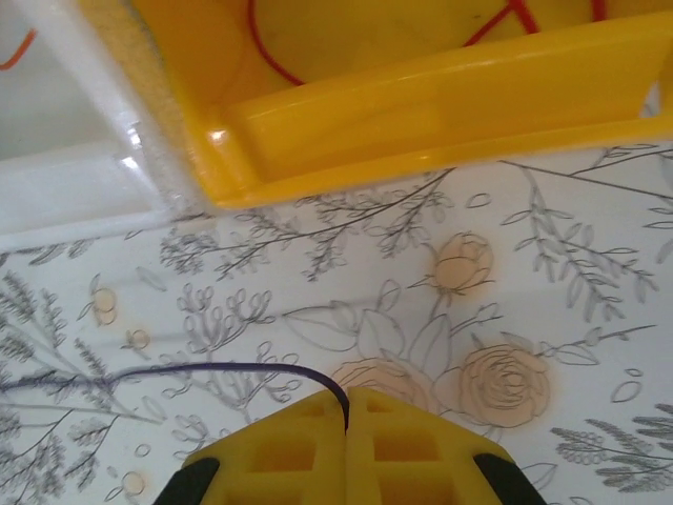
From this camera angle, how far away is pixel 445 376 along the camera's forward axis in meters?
0.129

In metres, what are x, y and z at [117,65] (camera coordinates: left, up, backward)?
(0.042, 0.035, -0.077)

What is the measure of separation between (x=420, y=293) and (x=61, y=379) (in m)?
0.141

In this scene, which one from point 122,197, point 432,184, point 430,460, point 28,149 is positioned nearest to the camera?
point 430,460

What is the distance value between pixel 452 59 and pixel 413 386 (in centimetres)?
9.5

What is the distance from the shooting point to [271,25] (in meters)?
0.131

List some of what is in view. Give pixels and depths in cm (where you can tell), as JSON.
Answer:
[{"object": "purple cable", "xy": [210, 367]}, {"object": "yellow bin", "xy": [421, 105], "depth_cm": 8.7}, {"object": "white tray", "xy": [63, 179], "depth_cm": 10.3}]

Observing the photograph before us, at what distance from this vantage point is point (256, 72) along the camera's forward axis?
12.7cm

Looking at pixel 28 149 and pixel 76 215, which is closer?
pixel 76 215

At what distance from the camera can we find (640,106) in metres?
0.086

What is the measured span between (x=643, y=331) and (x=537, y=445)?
0.150 ft

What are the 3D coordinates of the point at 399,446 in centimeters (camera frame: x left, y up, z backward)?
(-1.1, -3.5, -7.3)

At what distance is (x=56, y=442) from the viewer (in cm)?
15.9

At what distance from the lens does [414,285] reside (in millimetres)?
130

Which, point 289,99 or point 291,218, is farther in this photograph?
point 291,218

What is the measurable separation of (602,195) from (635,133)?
35 millimetres

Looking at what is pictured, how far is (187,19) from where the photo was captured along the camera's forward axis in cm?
8.7

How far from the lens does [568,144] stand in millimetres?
92
